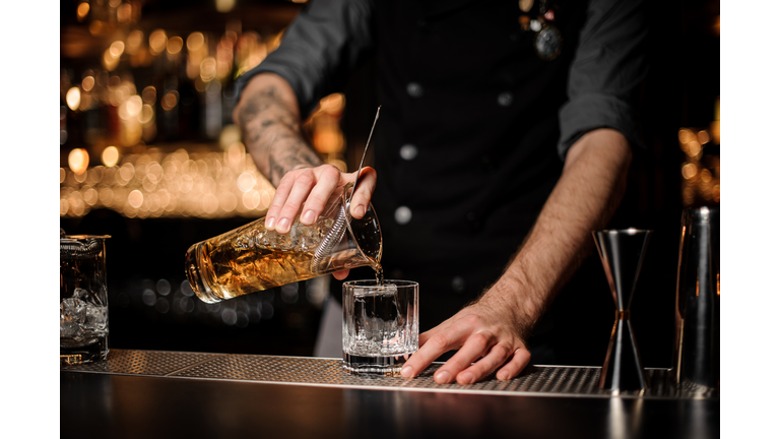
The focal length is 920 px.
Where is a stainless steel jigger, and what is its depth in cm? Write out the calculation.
Pixel: (622, 288)
Opposite edges: (622, 231), (624, 389)
Span in the image = √((624 - 622)² + (389 - 231)²) = 158 px
Real span ≈ 14.0 cm
Distance = focal length × real span / span in the image = 920 × 14.0 / 158 = 81.5 cm
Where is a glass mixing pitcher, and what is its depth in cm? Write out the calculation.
Pixel: (282, 252)
Opposite edges: (187, 276), (380, 230)
Span in the image = √((380 - 187)² + (276 - 230)²) = 198 px
Real span ≈ 18.8 cm
Distance = focal length × real span / span in the image = 920 × 18.8 / 198 = 87.4 cm
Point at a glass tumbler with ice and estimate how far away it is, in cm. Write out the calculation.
Pixel: (83, 299)
Opposite edges: (82, 235), (83, 362)
Span in the image = √((83 - 82)² + (362 - 235)²) = 127 px
Real span ≈ 13.0 cm
Distance = focal length × real span / span in the image = 920 × 13.0 / 127 = 94.2 cm
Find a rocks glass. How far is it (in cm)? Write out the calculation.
Pixel: (379, 325)
Opposite edges: (372, 373), (386, 280)
Span in the image = √((386 - 372)² + (373 - 280)²) = 94 px
Real span ≈ 8.9 cm
Distance = focal length × real span / span in the image = 920 × 8.9 / 94 = 87.1 cm
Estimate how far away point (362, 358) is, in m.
0.89
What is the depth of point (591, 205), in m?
1.18
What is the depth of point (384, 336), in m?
0.88
